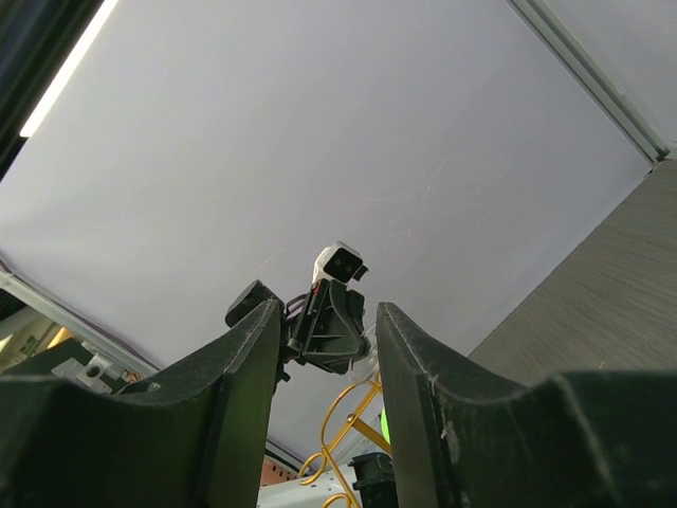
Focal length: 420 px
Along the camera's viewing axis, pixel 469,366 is 3.4 inches out.
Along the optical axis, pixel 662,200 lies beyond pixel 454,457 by 25.6 inches.
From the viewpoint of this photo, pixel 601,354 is 24.2 inches away.
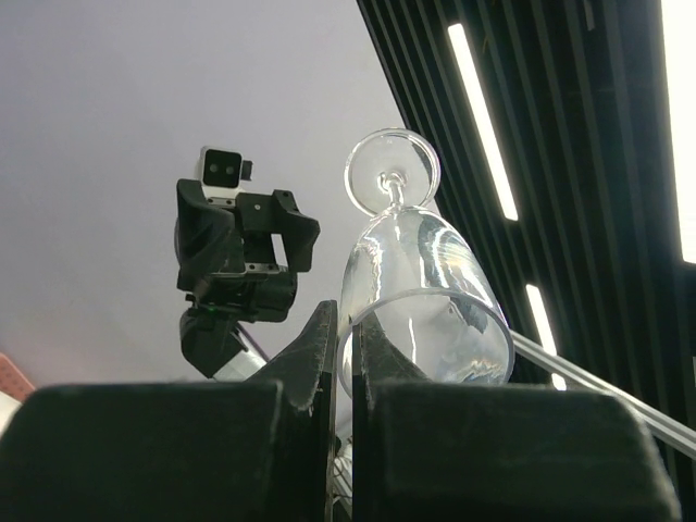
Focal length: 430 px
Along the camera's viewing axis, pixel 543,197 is 93.5 inches out.
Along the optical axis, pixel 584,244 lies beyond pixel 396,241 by 82.2 inches.
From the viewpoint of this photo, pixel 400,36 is 106.2 inches away.
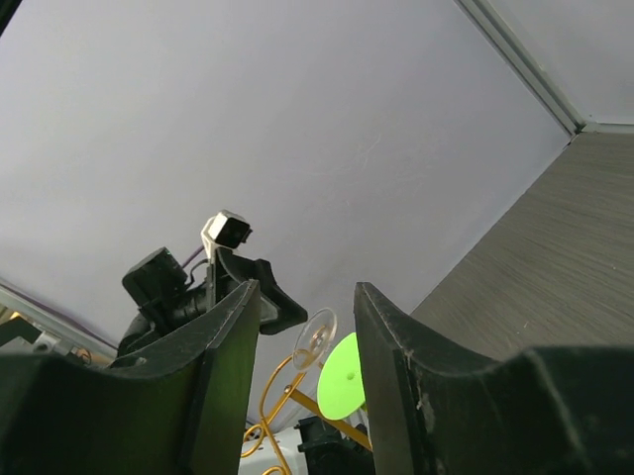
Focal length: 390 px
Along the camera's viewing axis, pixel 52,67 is 26.9 inches out.
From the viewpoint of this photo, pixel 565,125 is 32.4 inches away.
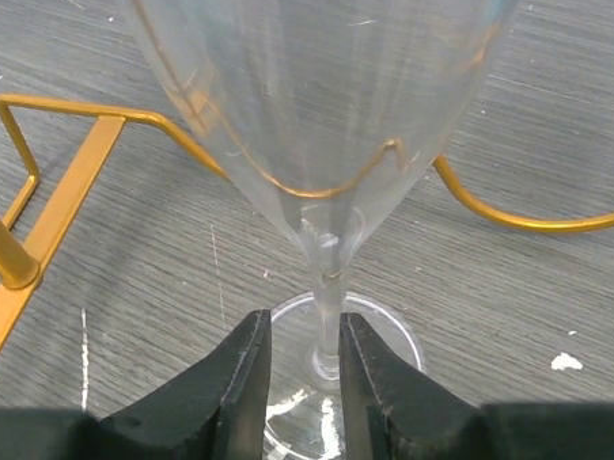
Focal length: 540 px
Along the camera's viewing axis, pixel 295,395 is 7.3 inches out.
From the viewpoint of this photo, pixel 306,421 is 7.1 inches away.
